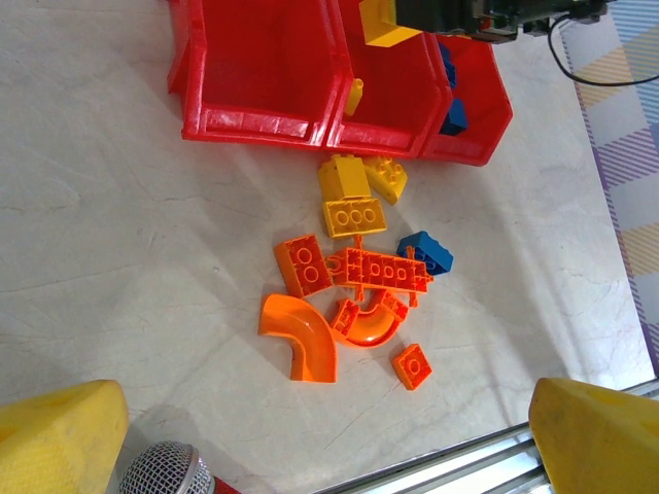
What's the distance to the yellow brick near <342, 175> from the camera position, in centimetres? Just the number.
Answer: 36.3
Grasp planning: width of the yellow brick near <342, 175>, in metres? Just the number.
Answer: 0.042
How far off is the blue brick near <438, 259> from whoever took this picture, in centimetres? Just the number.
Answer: 40.2
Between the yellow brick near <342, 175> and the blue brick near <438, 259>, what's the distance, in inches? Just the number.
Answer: 5.1
